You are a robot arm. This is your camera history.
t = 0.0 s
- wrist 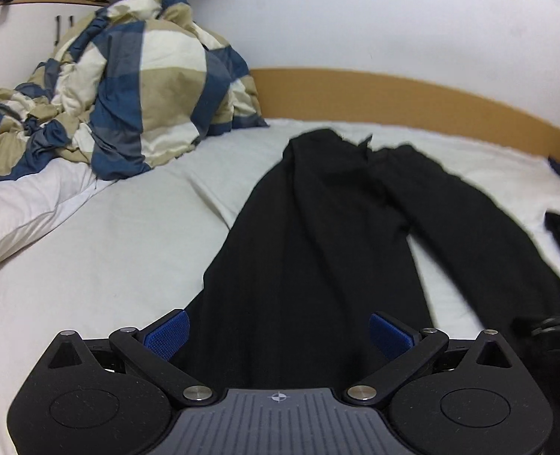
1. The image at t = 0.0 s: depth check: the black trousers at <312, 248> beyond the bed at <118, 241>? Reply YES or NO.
NO
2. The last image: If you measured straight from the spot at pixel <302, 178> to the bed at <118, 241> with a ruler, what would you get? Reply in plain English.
About 0.269m, straight-line.
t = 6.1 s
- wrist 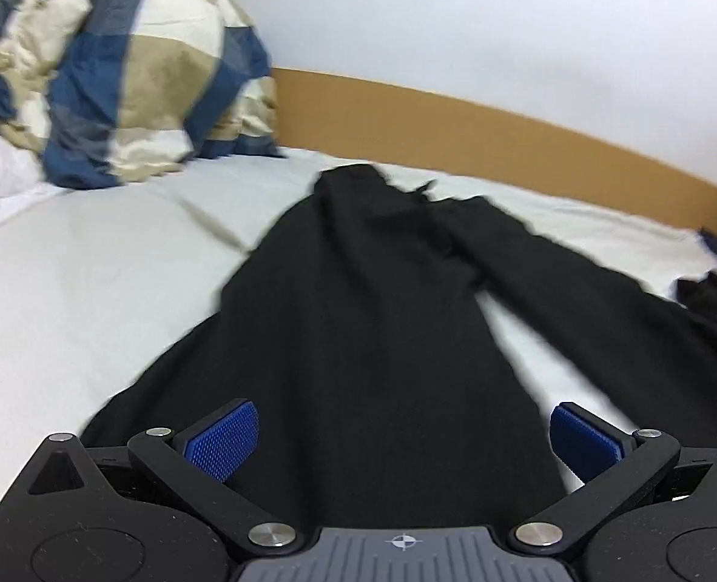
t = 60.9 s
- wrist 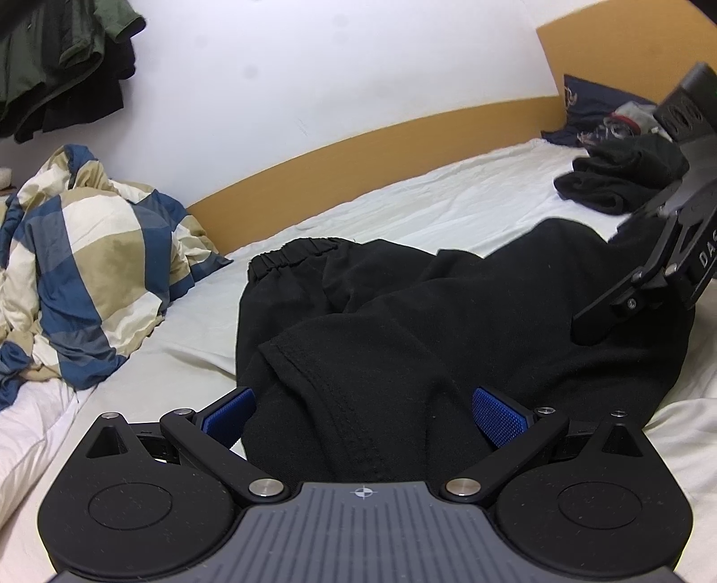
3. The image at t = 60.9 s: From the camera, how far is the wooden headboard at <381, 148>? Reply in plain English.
That's 1.078m.
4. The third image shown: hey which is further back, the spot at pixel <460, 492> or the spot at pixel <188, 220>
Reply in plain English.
the spot at pixel <188, 220>
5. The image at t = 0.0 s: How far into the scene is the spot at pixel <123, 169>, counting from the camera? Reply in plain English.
Maybe 0.520m.
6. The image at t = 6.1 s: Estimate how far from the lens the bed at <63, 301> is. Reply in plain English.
Close to 0.277m.
